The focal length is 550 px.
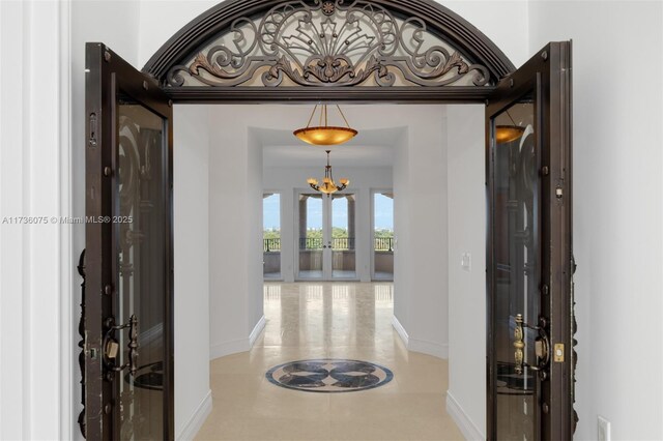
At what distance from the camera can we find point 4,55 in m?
1.81

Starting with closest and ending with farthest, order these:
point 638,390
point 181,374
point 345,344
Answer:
point 638,390 → point 181,374 → point 345,344

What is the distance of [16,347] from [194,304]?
203 centimetres

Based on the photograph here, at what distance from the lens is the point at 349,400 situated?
4.55 metres

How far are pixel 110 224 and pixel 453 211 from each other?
9.33 ft

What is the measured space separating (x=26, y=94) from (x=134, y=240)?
688 mm

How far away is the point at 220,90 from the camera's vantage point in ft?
8.44

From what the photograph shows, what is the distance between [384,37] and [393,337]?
15.9ft

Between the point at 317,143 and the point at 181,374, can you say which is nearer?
the point at 181,374

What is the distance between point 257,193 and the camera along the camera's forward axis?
7.26 meters

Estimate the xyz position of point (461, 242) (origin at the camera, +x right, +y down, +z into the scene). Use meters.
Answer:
(0.94, 0.16, 3.96)

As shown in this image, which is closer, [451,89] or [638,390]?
[638,390]

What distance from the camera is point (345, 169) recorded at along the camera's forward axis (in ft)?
43.2

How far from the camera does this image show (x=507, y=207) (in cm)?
250

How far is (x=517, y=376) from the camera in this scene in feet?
7.86

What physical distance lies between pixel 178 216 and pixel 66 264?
154 cm

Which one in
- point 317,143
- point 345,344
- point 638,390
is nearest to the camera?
point 638,390

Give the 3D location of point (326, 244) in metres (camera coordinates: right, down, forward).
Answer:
(-0.12, 0.60, 13.61)

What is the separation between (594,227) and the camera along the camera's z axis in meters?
2.15

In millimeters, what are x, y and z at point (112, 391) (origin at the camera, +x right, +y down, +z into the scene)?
(-768, 601, 1923)

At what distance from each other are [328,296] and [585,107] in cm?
900

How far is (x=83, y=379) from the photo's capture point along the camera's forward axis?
6.81ft

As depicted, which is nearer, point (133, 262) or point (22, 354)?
point (22, 354)
